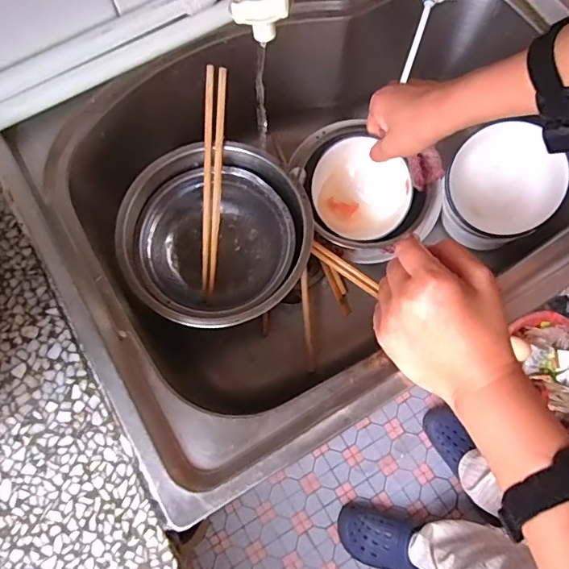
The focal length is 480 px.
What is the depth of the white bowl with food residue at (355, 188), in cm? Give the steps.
Endpoints: (361, 135), (361, 241)
True size: about 13.0 cm
Size in pixels = 241 - 135 = 106 px
Distance from the camera = focal length * true size / size in pixels = 480 * 13.0 / 106 = 58.9 cm
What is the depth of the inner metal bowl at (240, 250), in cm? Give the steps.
Endpoints: (135, 243), (296, 243)
True size: about 17.2 cm
Size in pixels = 296 - 135 = 161 px
Distance from the camera = focal length * true size / size in pixels = 480 * 17.2 / 161 = 51.3 cm
